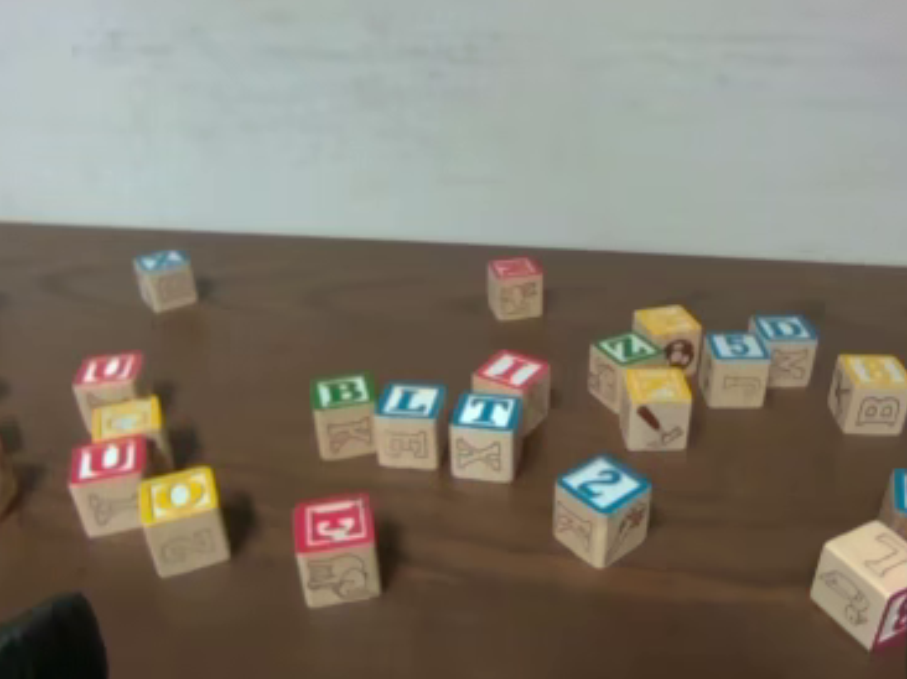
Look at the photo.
Splitting the image with a vertical line between the yellow-faced cube at [873, 387] and the block at [335, 524], is the block at [335, 524] in the right or left part?
left
Splitting the image with a vertical line between the yellow-faced cube at [873, 387] and the block at [335, 524], is the block at [335, 524] in the left or right part?
left
